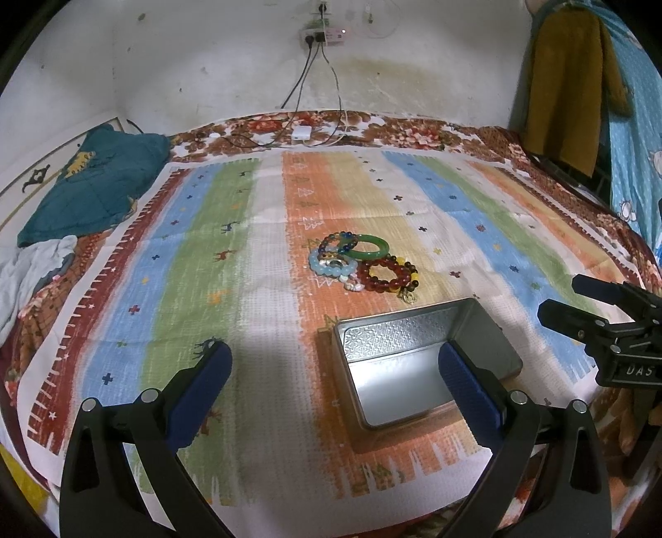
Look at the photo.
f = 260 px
Input: Estimate how far pixel [210, 355] lies from pixel [238, 78] in the physical scene. Measure in metres.
Output: about 1.140m
Input: Tell which is farther away: pixel [238, 78] or pixel [210, 355].
Output: pixel [238, 78]
Input: Compare pixel [475, 446] with pixel [190, 163]: which one is closer to the camera?
Output: pixel [475, 446]
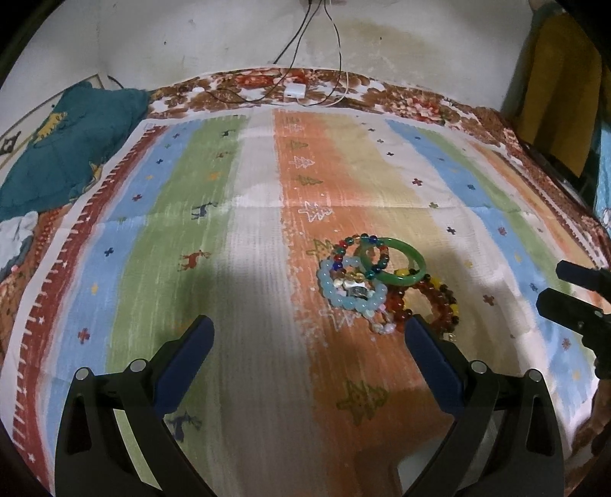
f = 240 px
Input: Estimate how far pixel [132, 126] lies from pixel [239, 345] in the physical scene. Measure in metres.
Output: about 0.673m
Input: Tell which is farther away: pixel [323, 427] or pixel [290, 201].
Output: pixel [290, 201]
Input: Compare pixel [239, 345] with pixel [314, 302]: which one is closer to the camera?
Output: pixel [239, 345]
